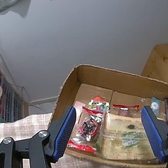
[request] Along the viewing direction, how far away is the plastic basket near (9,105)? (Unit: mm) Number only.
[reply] 709
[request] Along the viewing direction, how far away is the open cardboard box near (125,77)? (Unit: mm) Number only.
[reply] 258
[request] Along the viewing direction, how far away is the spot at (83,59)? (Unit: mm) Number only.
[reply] 739
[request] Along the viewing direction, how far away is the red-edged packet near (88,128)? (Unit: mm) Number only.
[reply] 223
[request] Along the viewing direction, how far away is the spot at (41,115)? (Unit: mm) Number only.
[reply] 283
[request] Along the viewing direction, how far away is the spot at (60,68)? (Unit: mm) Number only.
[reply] 763
